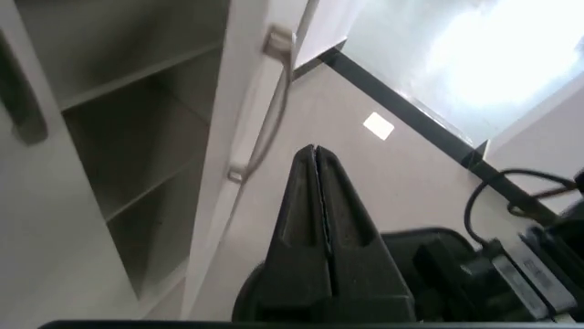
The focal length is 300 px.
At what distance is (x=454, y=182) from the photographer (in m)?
1.306

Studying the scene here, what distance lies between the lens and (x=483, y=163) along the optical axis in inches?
48.64

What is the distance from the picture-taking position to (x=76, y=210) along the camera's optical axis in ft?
0.782

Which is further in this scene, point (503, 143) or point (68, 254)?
point (503, 143)

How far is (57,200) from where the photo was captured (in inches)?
8.49

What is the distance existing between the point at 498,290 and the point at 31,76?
13.09 inches

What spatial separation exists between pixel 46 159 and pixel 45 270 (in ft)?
0.364

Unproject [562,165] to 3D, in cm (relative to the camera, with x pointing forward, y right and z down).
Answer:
(104.4, 96.1, -0.9)

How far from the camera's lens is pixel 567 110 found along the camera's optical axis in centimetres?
99.2

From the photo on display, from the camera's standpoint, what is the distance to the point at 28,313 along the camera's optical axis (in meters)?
0.250

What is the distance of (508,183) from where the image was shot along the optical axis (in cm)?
118.2

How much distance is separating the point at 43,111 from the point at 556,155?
1392mm

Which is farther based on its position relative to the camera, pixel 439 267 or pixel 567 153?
pixel 567 153

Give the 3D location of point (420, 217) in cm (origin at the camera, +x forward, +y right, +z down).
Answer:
(112.8, 49.2, 18.8)

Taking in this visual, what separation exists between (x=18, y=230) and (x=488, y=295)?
1.105ft

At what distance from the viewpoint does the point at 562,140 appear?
1.021 metres

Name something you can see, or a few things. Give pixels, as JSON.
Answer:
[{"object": "handle", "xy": [284, 102]}]

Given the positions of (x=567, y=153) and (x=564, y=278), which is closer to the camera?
(x=564, y=278)
